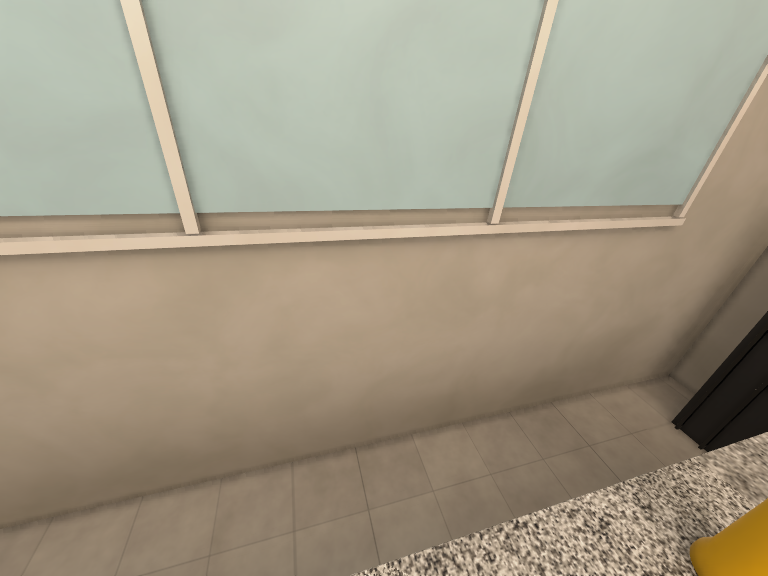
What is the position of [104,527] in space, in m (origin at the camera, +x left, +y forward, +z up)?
(1.077, 1.173, -0.923)

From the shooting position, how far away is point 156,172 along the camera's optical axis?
0.70 m

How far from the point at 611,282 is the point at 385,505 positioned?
1419mm

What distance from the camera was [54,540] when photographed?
1130 millimetres

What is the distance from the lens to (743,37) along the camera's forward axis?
93.9cm

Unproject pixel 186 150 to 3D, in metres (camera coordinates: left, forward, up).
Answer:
(0.454, 0.699, 0.316)

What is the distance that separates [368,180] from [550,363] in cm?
139.0

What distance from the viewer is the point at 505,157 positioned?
3.027ft

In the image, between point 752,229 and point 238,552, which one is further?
point 752,229

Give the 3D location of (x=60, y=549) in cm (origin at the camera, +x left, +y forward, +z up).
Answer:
(117.9, 110.9, -95.3)

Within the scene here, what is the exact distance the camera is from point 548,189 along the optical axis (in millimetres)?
1028

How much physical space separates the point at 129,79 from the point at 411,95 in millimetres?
607

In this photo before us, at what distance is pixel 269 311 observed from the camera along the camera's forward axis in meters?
0.99

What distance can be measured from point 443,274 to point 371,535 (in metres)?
1.07

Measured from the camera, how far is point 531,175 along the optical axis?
3.222ft

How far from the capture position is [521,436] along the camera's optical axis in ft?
5.33

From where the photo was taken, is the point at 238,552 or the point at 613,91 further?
the point at 238,552

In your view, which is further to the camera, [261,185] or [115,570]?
[115,570]

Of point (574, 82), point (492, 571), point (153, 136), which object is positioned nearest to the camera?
point (492, 571)

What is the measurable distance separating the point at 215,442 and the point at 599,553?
4.177 ft

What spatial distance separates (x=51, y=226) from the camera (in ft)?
2.34

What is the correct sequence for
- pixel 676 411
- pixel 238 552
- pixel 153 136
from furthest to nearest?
pixel 676 411 > pixel 238 552 > pixel 153 136

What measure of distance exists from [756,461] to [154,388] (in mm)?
1709
